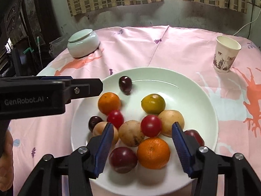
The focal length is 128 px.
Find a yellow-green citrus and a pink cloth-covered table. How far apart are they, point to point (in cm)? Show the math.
Yellow-green citrus: pixel (153, 103), depth ≈ 21.1 cm
Pink cloth-covered table: pixel (165, 48), depth ≈ 39.8 cm
Difference across the image ≈ 17.3 cm
Depth difference = 39.8 - 21.1 = 18.7 cm
Total distance = sqrt(difference across the image^2 + depth difference^2) = sqrt(17.3^2 + 18.7^2) = 25.5 cm
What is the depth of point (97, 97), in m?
0.26
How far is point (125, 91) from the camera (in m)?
0.27
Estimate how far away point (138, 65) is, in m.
0.36
